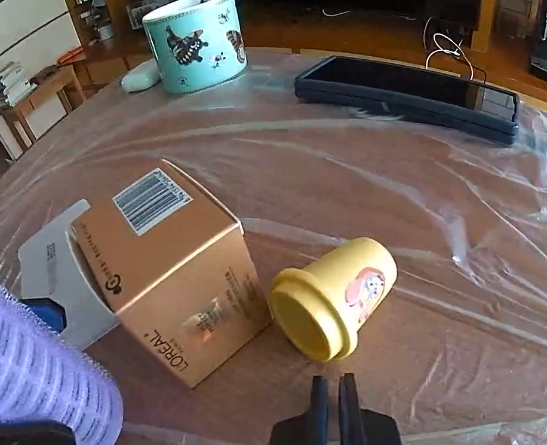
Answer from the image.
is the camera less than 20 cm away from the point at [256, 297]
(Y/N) Y.
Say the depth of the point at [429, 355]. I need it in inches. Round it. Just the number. 5
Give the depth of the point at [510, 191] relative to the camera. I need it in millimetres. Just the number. 171
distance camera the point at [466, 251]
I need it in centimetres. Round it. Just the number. 15
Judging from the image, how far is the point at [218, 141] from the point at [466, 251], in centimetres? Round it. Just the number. 17
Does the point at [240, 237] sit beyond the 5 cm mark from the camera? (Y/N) Y.
